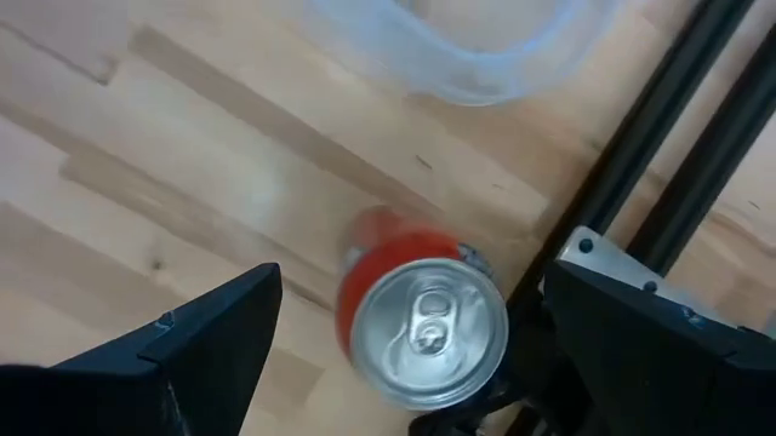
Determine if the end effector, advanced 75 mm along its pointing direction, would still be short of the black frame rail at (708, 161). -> Yes.
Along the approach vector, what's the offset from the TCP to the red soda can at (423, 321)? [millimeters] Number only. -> 17
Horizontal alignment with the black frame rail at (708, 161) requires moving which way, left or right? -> right
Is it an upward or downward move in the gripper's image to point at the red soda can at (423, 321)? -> down
